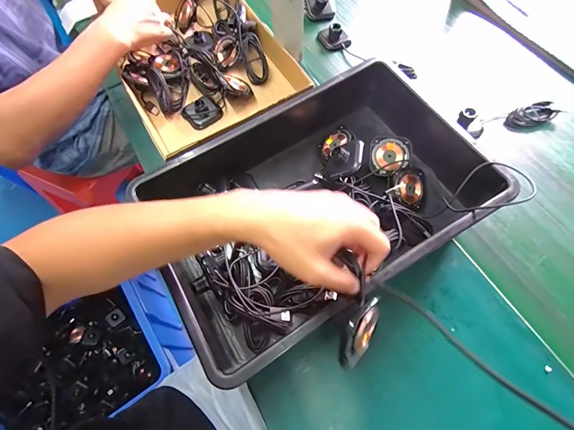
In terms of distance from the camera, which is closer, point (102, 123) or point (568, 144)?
point (568, 144)

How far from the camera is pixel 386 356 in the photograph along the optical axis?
427mm

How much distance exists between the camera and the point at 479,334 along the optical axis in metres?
0.39

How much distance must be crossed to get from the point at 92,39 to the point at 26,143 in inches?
6.93

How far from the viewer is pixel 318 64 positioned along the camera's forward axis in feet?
1.95

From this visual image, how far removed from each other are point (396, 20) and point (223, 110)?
44.8 cm

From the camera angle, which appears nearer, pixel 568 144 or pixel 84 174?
pixel 568 144

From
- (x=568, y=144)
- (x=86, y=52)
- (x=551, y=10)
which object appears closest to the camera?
(x=86, y=52)

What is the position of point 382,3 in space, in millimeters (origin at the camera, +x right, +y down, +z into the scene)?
(211, -469, 698)

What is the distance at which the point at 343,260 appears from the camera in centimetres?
29.5

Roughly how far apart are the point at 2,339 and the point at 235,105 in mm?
451

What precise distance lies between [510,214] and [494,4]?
48.6cm

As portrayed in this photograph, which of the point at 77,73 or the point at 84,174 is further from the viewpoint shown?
the point at 84,174

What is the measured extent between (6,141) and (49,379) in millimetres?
842

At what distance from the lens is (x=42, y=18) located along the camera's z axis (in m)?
0.67

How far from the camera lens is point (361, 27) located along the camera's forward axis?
2.157 ft

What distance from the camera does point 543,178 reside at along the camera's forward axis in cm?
49.8

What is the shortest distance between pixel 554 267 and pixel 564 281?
0.066 ft

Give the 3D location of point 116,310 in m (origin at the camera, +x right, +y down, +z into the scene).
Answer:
(-0.577, 0.322, 1.066)

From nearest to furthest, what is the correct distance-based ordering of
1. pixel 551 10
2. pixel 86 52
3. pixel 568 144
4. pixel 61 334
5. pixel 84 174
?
pixel 86 52, pixel 568 144, pixel 551 10, pixel 84 174, pixel 61 334

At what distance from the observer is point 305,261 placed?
249 millimetres

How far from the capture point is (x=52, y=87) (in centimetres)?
43.9

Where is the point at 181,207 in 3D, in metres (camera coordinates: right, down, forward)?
(-0.090, -0.006, 0.267)
